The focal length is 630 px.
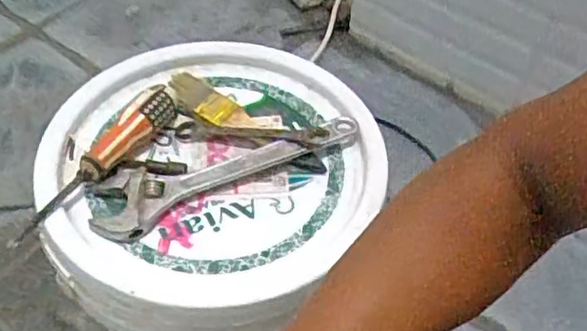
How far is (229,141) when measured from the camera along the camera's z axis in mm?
577

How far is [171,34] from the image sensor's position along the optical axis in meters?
1.200

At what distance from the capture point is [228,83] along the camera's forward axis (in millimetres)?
630

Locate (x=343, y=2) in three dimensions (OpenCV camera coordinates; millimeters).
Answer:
(90, -292, 1139)

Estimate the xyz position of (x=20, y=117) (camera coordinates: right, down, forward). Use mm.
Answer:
(-435, -76, 1013)

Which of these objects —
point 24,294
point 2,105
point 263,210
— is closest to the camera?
point 263,210

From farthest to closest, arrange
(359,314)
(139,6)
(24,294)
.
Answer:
(139,6) → (24,294) → (359,314)

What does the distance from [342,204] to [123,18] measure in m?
0.773

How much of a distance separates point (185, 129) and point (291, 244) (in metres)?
0.156

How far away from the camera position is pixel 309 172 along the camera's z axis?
1.850 ft

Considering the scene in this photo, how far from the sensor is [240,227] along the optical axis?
1.724 ft

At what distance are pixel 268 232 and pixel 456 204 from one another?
7.78 inches

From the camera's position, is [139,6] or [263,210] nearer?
[263,210]

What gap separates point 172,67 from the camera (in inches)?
24.77

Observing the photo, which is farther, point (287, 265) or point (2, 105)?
point (2, 105)

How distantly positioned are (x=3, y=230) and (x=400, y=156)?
583 millimetres

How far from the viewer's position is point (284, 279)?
0.479m

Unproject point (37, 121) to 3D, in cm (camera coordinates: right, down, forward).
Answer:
(-41.0, -7.0, 102.0)

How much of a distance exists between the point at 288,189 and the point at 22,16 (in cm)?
80.4

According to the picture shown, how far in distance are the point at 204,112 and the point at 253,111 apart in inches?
1.83

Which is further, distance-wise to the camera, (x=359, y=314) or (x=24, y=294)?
(x=24, y=294)

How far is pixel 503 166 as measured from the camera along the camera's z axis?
1.171 feet

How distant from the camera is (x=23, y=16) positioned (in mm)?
1138
